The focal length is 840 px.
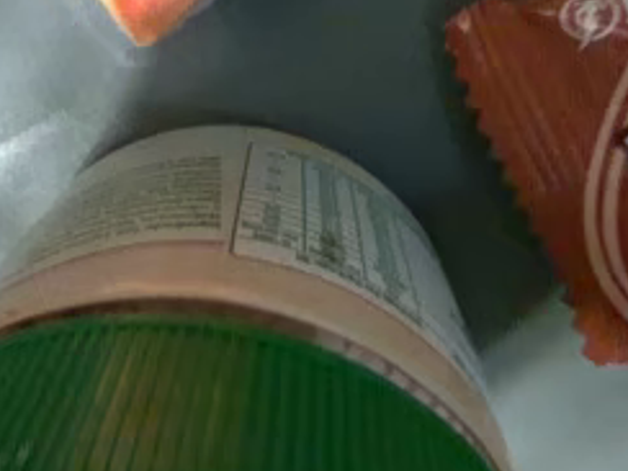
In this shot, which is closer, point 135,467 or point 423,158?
point 135,467

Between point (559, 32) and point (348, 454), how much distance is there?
0.219ft

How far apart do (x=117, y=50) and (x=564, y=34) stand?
0.060 m

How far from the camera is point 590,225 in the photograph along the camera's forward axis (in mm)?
118

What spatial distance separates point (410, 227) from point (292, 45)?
0.031 meters

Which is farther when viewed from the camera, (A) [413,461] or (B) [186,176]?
(B) [186,176]

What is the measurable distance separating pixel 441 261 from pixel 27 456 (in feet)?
0.278

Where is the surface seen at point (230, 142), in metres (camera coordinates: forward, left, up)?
(0.118, 0.012, 0.013)

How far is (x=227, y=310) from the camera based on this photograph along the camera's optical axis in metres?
0.075

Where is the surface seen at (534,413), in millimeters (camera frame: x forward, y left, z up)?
(142, -34, -28)

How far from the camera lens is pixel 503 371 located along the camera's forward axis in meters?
0.139

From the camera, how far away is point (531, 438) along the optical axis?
0.470ft

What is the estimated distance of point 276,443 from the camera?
6.3 cm

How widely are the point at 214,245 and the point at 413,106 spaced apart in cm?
4.9

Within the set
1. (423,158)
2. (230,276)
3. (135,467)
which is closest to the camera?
(135,467)

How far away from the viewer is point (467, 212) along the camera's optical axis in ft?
0.426

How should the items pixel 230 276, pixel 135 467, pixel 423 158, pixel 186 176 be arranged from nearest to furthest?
pixel 135 467 → pixel 230 276 → pixel 186 176 → pixel 423 158

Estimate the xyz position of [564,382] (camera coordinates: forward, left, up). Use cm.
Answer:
(13.9, -3.8, -2.3)

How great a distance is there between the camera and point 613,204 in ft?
0.377

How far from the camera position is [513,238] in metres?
0.131

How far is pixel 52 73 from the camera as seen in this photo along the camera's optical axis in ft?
0.398

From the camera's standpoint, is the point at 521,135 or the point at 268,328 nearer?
the point at 268,328

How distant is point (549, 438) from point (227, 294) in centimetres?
8.4
